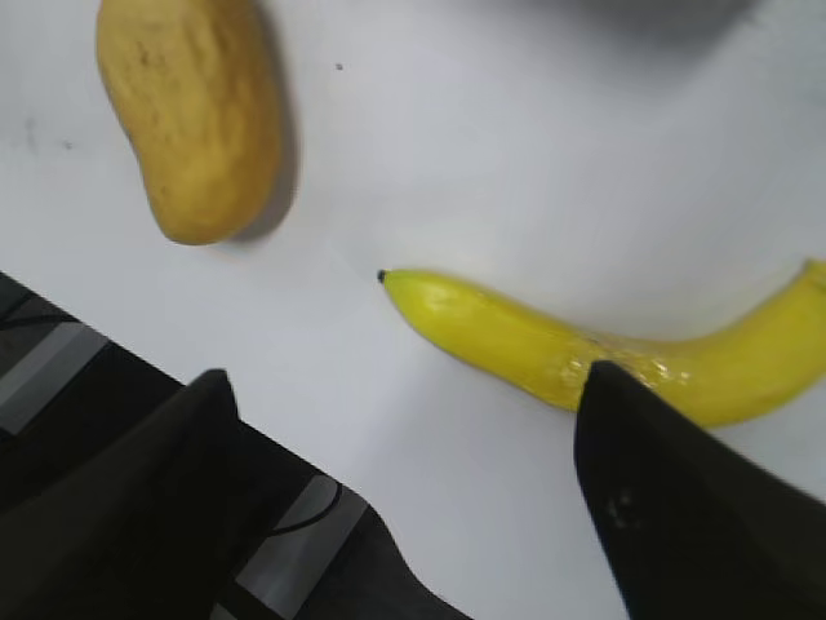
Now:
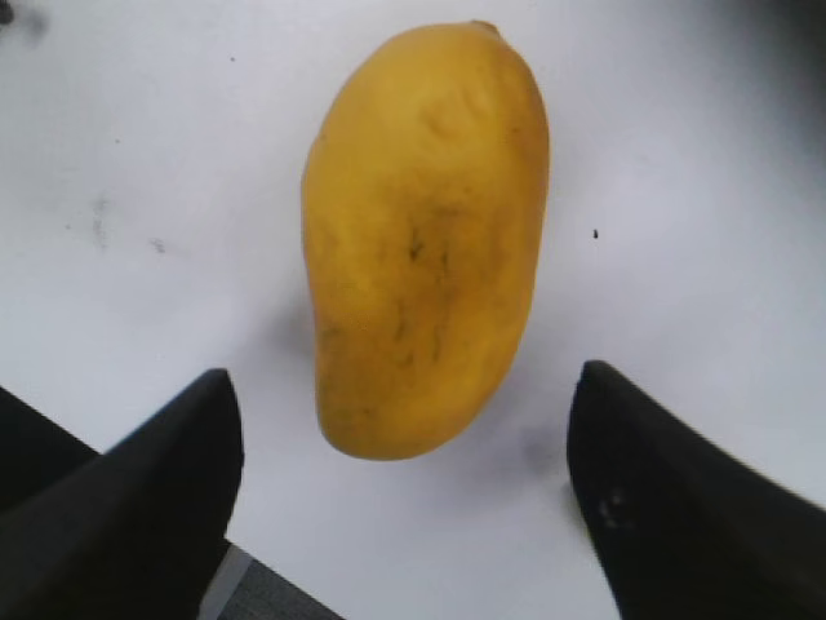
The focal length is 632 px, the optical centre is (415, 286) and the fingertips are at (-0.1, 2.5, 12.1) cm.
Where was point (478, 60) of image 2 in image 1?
out of view
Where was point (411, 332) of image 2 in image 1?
[161, 117]
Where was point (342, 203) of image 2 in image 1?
[105, 44]
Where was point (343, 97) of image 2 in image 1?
out of view
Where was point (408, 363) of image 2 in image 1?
[167, 141]
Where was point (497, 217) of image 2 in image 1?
[188, 24]
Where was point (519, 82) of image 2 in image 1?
out of view
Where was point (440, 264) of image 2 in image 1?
[160, 62]
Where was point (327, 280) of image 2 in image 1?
[116, 101]
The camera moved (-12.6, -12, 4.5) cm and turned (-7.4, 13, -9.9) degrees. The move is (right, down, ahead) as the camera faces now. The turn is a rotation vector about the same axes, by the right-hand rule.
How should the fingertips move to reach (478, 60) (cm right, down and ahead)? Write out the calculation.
Match in image 1: out of view, so can't triangulate
Depth by eye ≈ 13.8 cm
Right of the camera = (x − centre x) × depth ÷ focal length = (478 − 415) × 13.8 ÷ 632 = 1.4 cm
Down from the camera = (y − centre y) × depth ÷ focal length = (60 − 286) × 13.8 ÷ 632 = -4.9 cm
Offset = (right, down, depth) − fingertips = (1.4, -4.9, 13.8) − (-0.1, 2.5, 12.1) = (1.5, -7.4, 1.7) cm
Would closing now pinch that exact spot? no
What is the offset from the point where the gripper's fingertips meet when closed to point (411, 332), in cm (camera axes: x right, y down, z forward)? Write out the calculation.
Match in image 1: (161, 117)
Lens distortion: small
Without the rotation = (161, 117) rotated by (7.4, -13, 9.9) degrees = (4, -66)
Disparity in x = 4 − 411 = -407 px
Pixels from centre = 4 − 415 = -411 px
Depth = (focal length × move right − pixels from centre × move ahead) ÷ disparity = (632 × (-12.6) − (-411) × 4.5) ÷ (-407) = (-7963.2 − (-1849.5)) ÷ (-407) = -6113.7 ÷ (-407) = 15.0 cm
Right of the camera = (x − centre x) × depth ÷ focal length = (411 − 415) × 15.0 ÷ 632 = -0.1 cm
Down from the camera = (y − centre y) × depth ÷ focal length = (332 − 286) × 15.0 ÷ 632 = 1.1 cm
Offset = (right, down, depth) − fingertips = (-0.1, 1.1, 15.0) − (-0.1, 2.5, 12.1) = (0.0, -1.4, 2.9) cm
Would closing now pinch that exact spot? no
